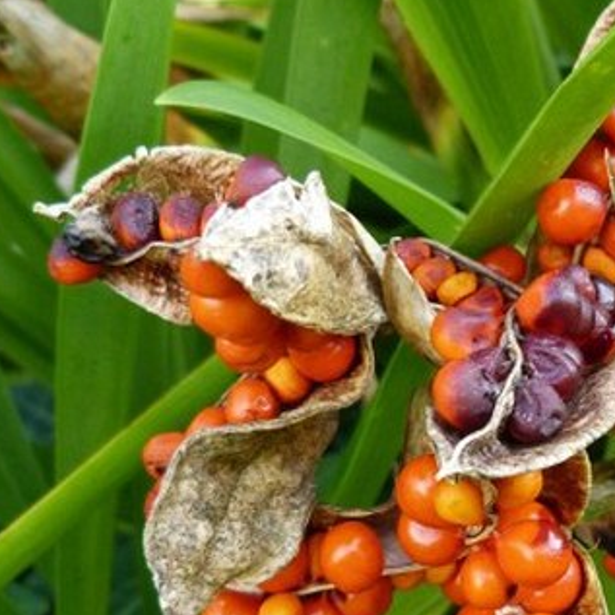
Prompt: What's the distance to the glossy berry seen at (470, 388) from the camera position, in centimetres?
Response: Its depth is about 24.8 centimetres.

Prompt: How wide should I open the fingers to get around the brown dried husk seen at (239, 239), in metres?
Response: Around 0.021 metres, I'd say.

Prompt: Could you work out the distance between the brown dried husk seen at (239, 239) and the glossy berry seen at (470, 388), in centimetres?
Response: Approximately 3.3 centimetres.

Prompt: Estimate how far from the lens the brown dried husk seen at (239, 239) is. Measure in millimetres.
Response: Close to 245 millimetres.

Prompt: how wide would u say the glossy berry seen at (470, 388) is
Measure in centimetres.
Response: I'd say 0.8 centimetres.

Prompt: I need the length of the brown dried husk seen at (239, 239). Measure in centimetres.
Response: Estimated 4.3 centimetres.

